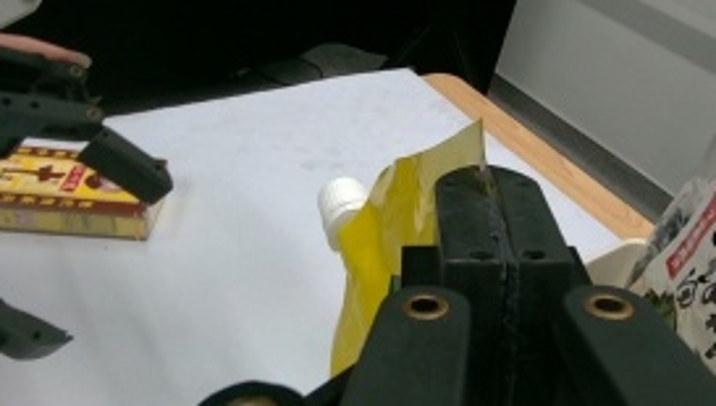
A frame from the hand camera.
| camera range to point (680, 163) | 1.4 m. |
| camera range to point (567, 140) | 1.6 m. |
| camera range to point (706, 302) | 0.2 m. |
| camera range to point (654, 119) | 1.4 m. |
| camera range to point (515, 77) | 1.7 m. |
